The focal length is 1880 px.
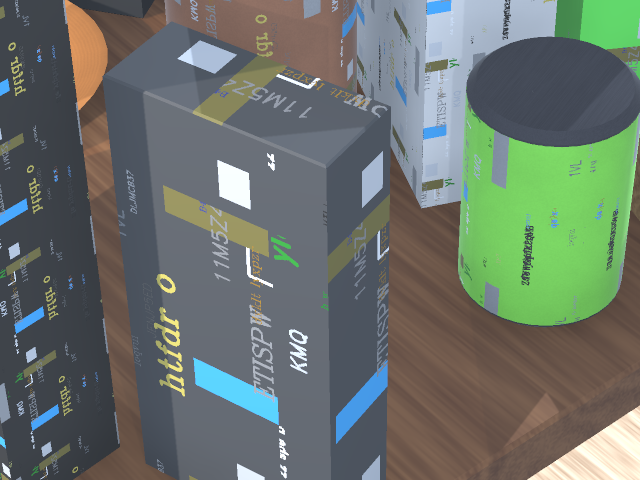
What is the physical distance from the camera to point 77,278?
711 millimetres

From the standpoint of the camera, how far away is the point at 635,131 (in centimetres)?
78.0

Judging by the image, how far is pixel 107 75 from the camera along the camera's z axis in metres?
0.645

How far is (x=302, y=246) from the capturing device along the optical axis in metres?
0.636

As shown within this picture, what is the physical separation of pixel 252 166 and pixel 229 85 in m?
0.032

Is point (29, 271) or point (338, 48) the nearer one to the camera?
point (29, 271)

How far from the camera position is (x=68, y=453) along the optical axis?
75.9 centimetres

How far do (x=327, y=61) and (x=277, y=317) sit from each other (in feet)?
0.696

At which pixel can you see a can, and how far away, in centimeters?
(547, 180), 77.4 centimeters

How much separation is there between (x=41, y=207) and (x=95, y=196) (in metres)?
0.229

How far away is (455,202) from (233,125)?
29.2cm

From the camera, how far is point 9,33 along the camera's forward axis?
625 millimetres

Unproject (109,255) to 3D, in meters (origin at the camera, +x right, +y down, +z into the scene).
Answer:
(-0.098, 0.007, 0.874)

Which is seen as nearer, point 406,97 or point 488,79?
point 488,79

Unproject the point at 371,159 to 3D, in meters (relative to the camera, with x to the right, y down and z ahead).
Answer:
(0.017, -0.027, 0.633)

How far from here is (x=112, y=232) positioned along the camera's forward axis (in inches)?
34.89

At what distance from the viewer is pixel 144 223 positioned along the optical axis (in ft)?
2.232
